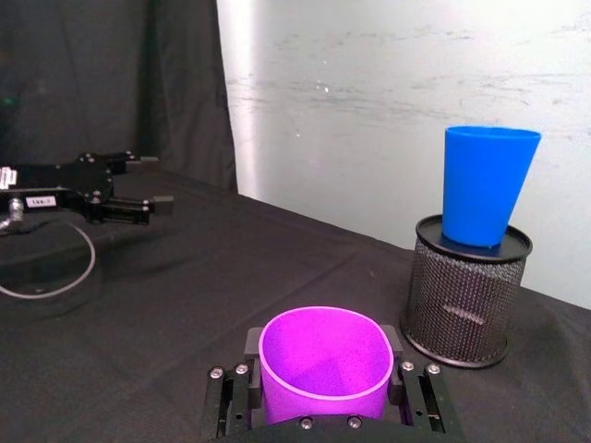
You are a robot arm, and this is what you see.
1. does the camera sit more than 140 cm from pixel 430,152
no
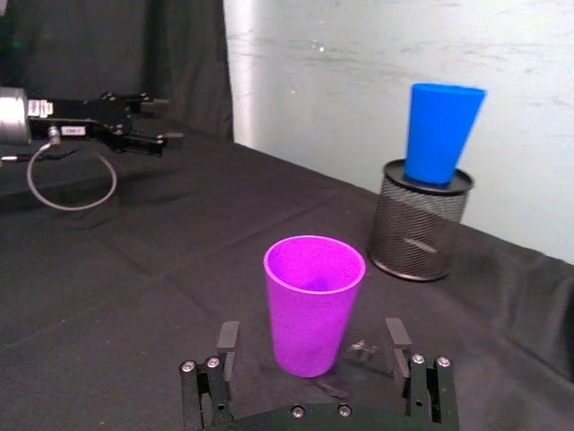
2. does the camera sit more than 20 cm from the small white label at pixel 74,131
yes
